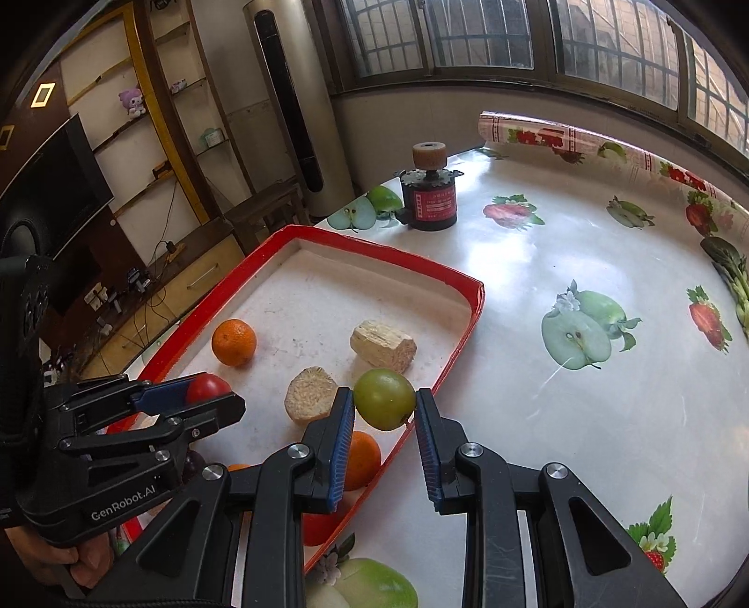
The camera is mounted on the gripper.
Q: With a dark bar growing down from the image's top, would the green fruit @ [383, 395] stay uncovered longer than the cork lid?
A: Yes.
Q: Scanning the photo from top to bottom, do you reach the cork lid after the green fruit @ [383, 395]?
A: No.
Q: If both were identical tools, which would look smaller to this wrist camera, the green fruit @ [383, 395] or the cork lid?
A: The cork lid.
